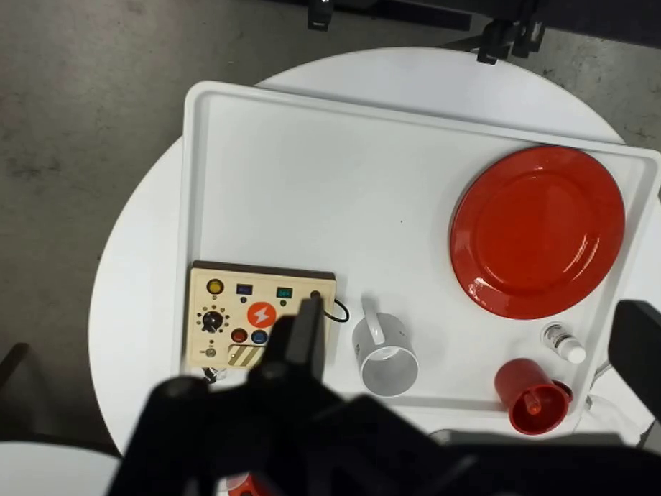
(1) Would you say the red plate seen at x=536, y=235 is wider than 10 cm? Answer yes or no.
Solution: Yes.
